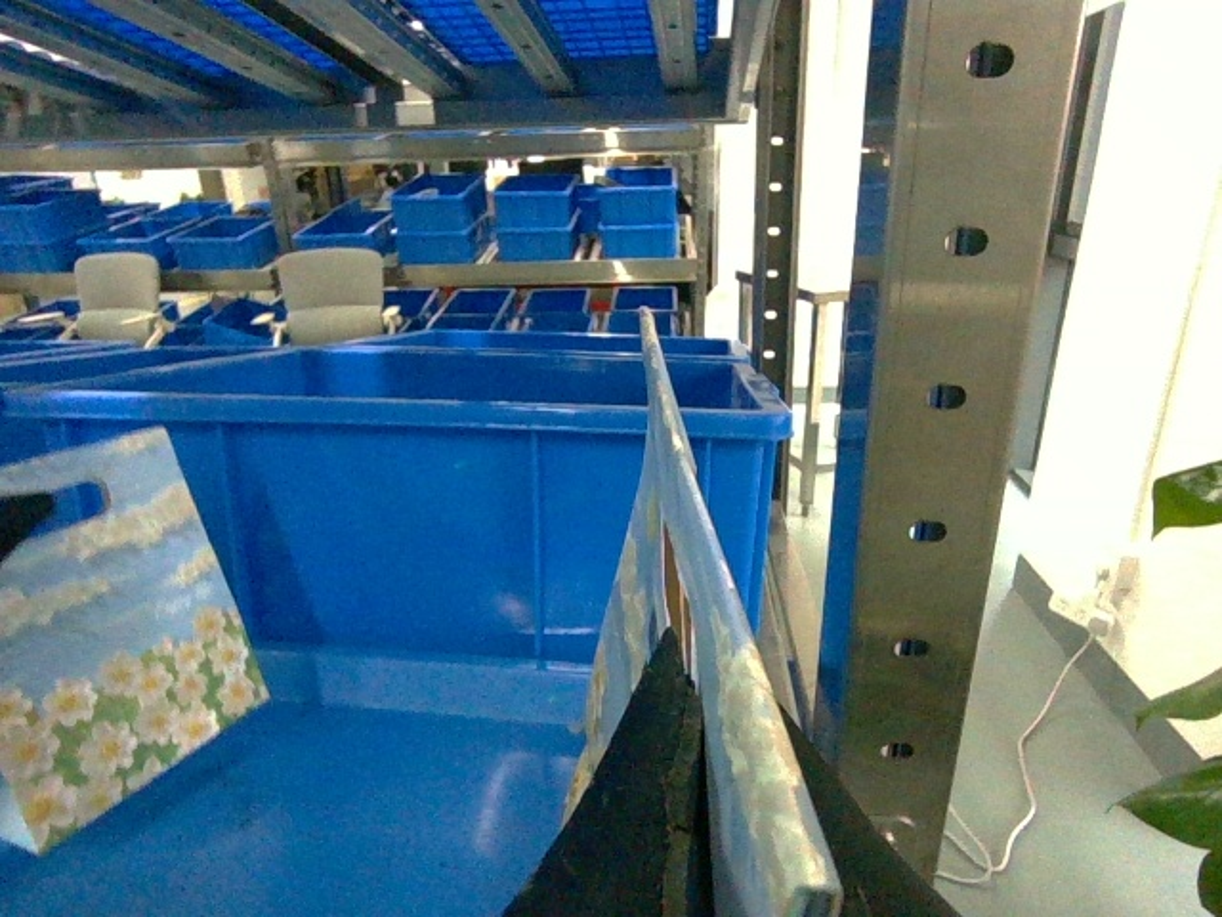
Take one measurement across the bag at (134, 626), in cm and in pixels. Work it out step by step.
True span ≈ 17.1 cm
Edges: (134, 430), (134, 789)
Apparent span = 789 - 430 = 359 px
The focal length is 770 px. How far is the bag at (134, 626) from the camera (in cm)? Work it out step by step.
Depth = focal length · true span / apparent span = 770 · 17.1 / 359 = 36.7 cm
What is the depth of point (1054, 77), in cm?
21.4
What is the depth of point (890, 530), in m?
0.271
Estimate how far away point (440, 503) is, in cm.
44.9
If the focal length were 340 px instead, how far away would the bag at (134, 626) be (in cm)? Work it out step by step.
Depth = focal length · true span / apparent span = 340 · 17.1 / 359 = 16.2 cm
